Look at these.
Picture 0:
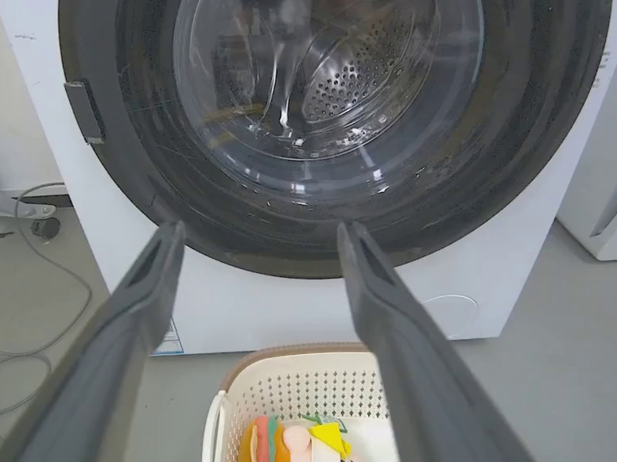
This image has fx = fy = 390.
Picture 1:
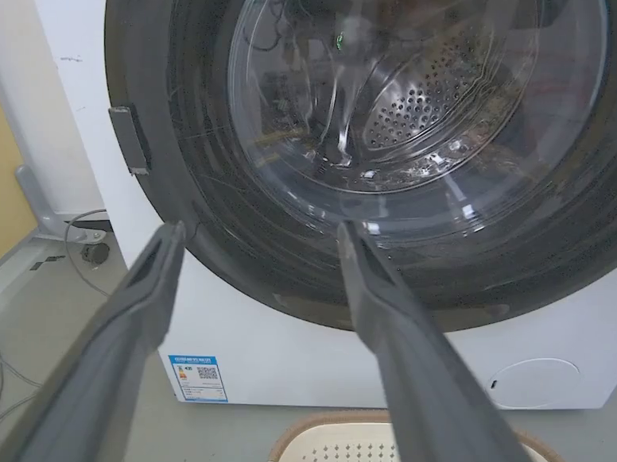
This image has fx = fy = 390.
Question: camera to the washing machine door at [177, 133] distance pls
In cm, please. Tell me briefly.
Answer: That's 32.1 centimetres.

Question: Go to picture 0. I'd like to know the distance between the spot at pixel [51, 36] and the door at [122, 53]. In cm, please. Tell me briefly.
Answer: Just about 7.3 centimetres.

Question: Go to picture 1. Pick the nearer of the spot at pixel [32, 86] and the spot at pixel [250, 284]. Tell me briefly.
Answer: The spot at pixel [250, 284] is the nearer one.

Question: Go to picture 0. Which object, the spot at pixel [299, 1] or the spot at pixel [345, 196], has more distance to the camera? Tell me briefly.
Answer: Probably the spot at pixel [345, 196].

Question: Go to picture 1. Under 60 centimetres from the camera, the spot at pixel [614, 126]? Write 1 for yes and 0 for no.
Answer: 1

